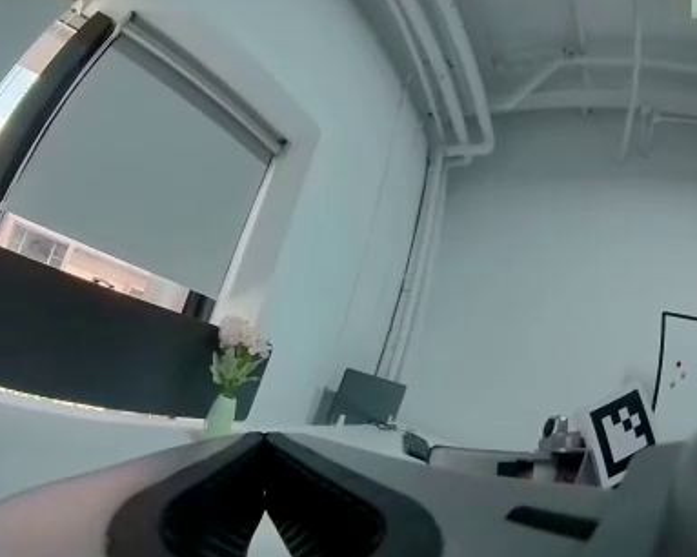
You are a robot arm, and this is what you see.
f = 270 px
Find which of the flowers located at (x=235, y=354) and point (x=202, y=181) lies farther from the camera.
Answer: point (x=202, y=181)
Please compute the straight-line distance between point (x=228, y=248) and the flowers located at (x=235, y=354).
Answer: 48.8cm
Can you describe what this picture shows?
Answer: A tilted view over a robot's dark gripper shows a pale-walled room with a partly covered window, a vase of pink flowers, a dark screen-like panel, white pipes and a black-and-white square marker.
Could you work out the distance between point (x=395, y=151) and point (x=446, y=386)?
Answer: 137.7cm
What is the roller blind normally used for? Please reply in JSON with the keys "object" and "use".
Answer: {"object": "roller blind", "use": "covering a window to block light or give privacy"}
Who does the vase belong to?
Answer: Can't tell from the photo.
What's the camera's distance to point (x=175, y=177)?
Answer: 67.8cm
